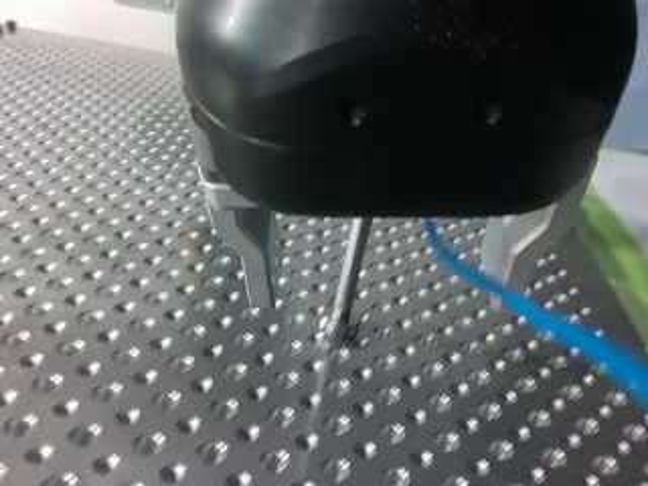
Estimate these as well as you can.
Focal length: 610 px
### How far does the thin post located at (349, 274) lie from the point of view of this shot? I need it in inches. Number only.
10.0

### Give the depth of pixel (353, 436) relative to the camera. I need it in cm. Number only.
21.2

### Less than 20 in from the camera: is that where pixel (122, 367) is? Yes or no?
yes

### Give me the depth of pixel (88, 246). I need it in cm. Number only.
29.4

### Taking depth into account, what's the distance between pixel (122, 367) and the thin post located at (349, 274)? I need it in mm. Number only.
94

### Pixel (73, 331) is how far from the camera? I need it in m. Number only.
0.238

